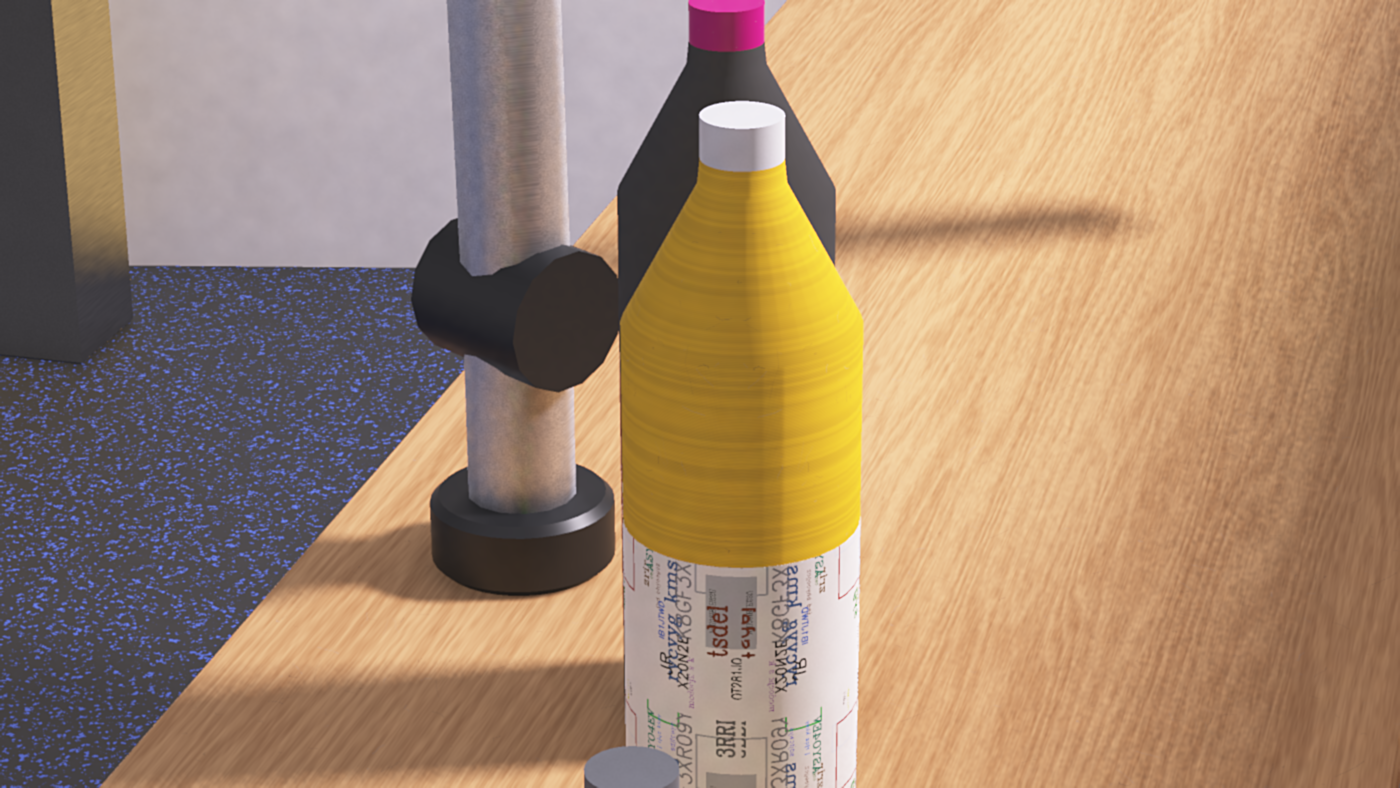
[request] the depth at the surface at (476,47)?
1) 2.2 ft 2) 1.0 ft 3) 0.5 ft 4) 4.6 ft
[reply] 4
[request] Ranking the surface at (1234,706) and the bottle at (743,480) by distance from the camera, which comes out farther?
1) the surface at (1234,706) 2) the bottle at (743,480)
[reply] 1
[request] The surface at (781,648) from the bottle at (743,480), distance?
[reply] 0.2 ft
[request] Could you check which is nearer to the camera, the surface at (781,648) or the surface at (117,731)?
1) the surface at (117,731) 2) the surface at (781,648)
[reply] 2
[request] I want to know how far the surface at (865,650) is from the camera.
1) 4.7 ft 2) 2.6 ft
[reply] 1
